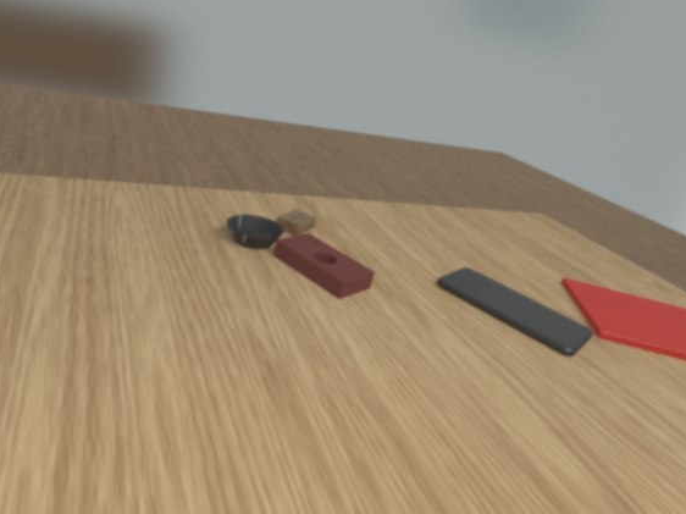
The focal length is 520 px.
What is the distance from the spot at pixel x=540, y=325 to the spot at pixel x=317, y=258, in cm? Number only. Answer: 22
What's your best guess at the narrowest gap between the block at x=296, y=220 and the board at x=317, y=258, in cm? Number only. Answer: 3
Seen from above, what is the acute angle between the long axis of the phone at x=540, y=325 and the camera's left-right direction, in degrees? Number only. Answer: 41
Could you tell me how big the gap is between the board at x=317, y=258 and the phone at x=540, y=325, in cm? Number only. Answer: 8
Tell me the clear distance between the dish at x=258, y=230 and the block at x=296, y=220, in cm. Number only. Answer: 2
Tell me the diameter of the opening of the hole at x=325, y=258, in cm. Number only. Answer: 2
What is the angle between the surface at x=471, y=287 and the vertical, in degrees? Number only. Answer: 90
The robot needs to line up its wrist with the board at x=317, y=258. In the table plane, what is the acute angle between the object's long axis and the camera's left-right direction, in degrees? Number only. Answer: 42
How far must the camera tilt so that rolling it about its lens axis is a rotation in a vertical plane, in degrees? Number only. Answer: 24
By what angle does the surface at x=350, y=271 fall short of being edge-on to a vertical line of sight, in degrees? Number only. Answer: 89
